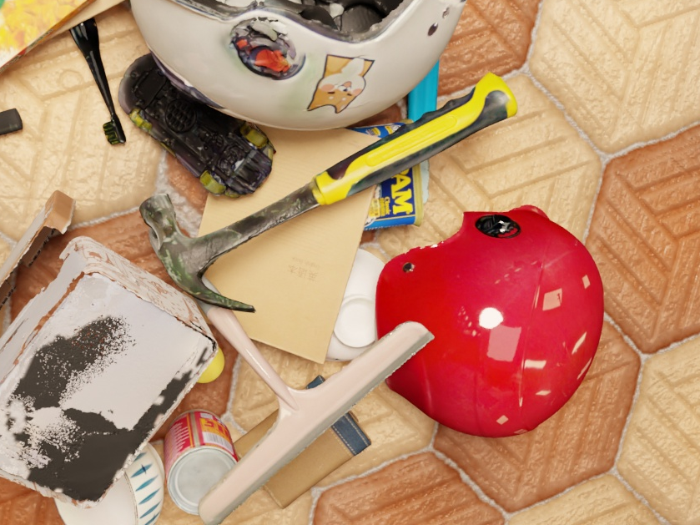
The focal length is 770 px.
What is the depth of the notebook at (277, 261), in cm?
69.9
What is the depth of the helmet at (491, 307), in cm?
69.8
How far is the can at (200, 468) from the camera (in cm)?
71.4
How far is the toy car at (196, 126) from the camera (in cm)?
68.3
